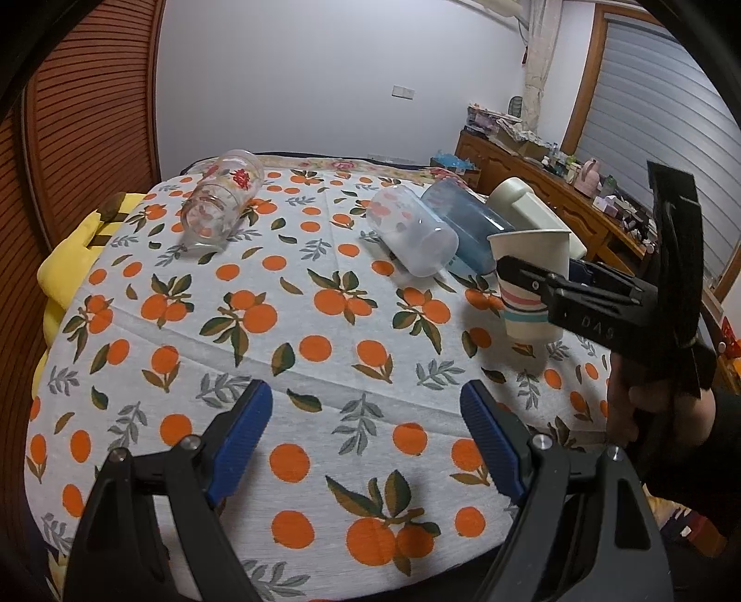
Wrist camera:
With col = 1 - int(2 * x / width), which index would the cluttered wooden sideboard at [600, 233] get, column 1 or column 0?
column 0

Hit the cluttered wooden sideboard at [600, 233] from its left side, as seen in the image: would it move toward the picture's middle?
no

